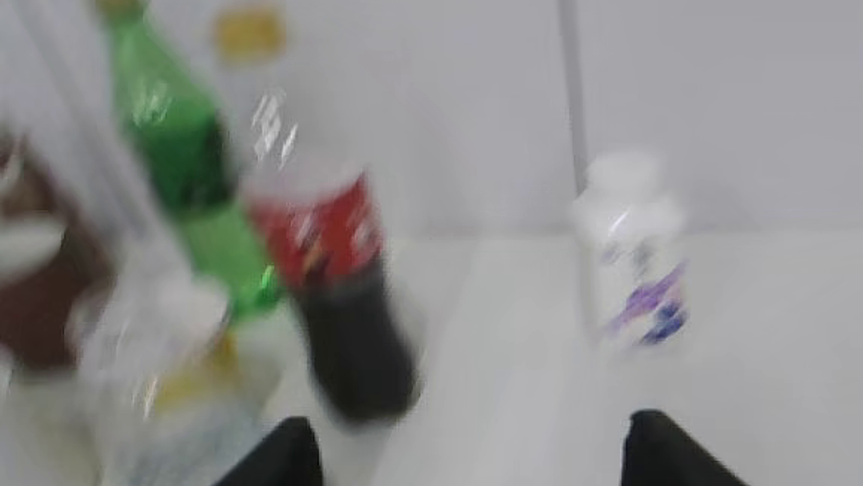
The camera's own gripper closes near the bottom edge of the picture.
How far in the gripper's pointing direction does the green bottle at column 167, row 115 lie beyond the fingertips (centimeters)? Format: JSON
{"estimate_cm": 34.5}
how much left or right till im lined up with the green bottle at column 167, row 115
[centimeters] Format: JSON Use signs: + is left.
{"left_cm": 17.1}
